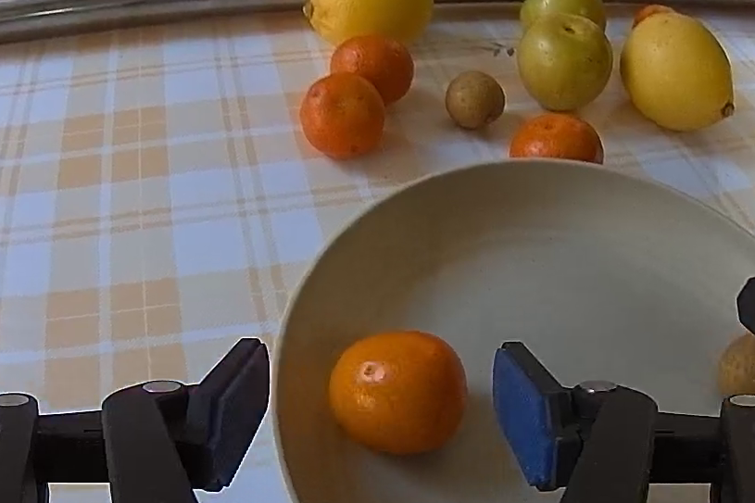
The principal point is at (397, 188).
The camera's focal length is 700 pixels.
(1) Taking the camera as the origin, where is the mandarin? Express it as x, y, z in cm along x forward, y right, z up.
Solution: 18.0, 0.5, -5.4
